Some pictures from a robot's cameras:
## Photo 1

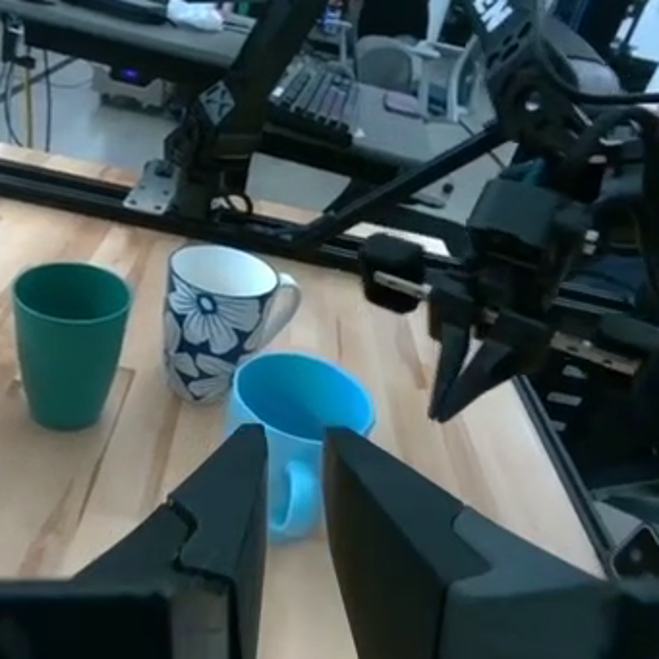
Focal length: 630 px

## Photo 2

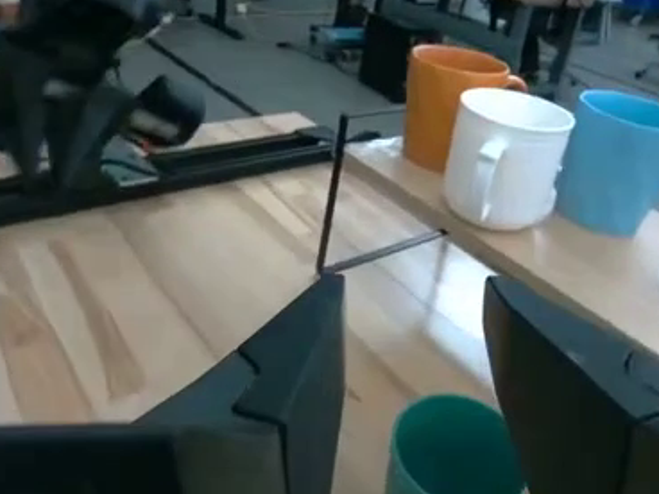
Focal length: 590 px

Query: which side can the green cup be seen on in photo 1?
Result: left
